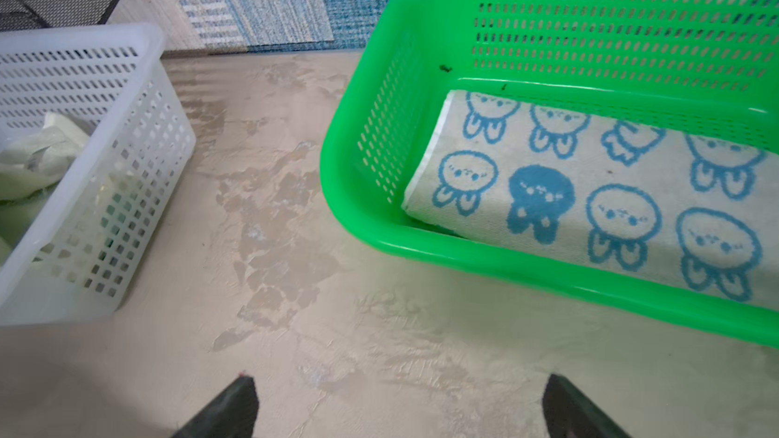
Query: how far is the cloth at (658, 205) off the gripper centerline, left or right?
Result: From here, 19.5 centimeters to the right.
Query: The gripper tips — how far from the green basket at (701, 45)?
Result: About 35.4 centimeters from the green basket at (701, 45).
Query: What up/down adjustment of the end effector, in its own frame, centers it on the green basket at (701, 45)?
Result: The TCP, moving up or down in the gripper's own frame to center on the green basket at (701, 45), needs to go 9.1 centimeters up.
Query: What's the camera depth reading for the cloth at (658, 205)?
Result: Approximately 23.5 centimeters.
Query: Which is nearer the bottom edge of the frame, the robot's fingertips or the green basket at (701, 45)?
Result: The robot's fingertips are closer to the bottom edge than the green basket at (701, 45).
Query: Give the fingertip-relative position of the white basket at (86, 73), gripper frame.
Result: 31.3 centimeters to the left, 6.8 centimeters up and 28.8 centimeters forward in the gripper frame.
